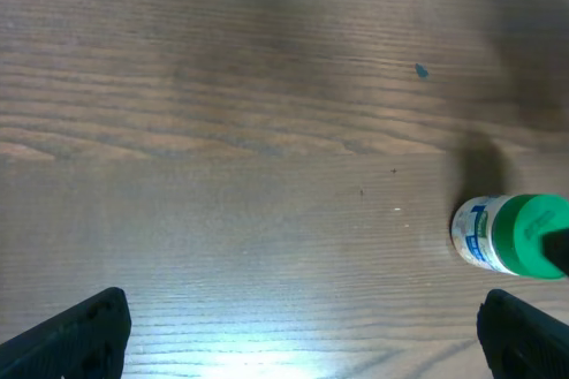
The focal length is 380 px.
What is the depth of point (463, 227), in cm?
33.8
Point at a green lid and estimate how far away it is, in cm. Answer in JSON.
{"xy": [535, 214], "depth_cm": 28.1}
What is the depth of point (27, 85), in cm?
29.6
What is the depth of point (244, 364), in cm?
31.1
